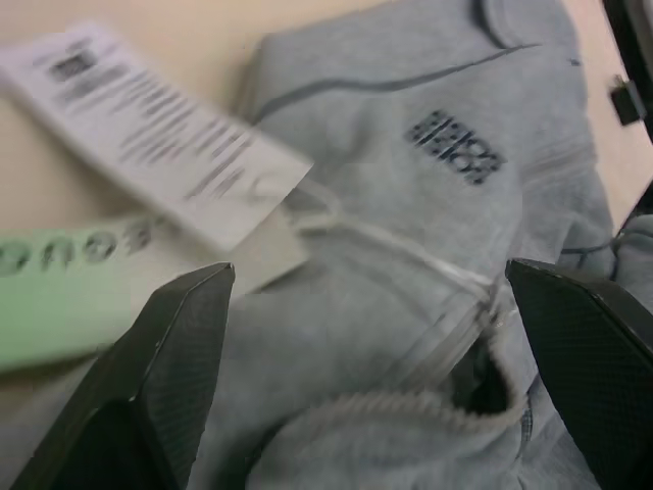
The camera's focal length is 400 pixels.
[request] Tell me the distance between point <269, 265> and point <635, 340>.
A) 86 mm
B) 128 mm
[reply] A
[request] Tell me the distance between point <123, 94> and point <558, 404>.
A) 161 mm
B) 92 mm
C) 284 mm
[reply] A
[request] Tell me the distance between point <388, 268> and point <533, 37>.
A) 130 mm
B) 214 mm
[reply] B
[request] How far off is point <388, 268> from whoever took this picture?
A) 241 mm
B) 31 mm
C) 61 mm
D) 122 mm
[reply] D
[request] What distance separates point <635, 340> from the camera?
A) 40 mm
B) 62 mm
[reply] B
